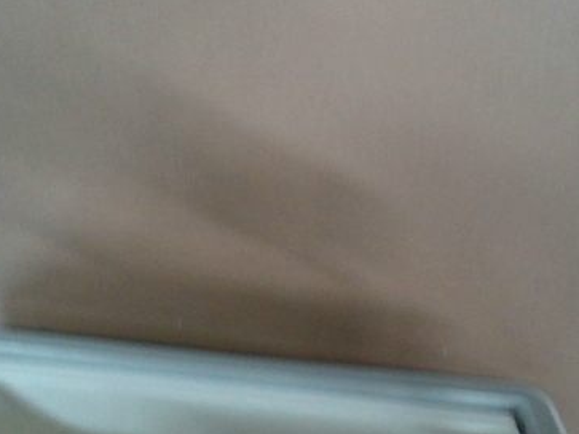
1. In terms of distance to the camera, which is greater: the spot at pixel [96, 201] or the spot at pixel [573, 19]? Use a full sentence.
As for the spot at pixel [96, 201] and the spot at pixel [573, 19], the farther away is the spot at pixel [96, 201].
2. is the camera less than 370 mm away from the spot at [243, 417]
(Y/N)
Y.
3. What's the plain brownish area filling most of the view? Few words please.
plain flat surface, exact type unclear
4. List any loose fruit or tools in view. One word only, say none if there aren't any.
None
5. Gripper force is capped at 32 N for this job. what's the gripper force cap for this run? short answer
32 N
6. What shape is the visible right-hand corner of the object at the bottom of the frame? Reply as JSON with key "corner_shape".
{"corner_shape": "rounded"}
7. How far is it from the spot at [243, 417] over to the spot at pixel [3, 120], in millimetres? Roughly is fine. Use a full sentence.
The vector from the spot at [243, 417] to the spot at pixel [3, 120] has a length of 163 mm.
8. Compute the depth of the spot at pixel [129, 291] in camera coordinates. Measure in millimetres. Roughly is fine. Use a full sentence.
Looking through the camera, the spot at pixel [129, 291] is about 290 mm away.
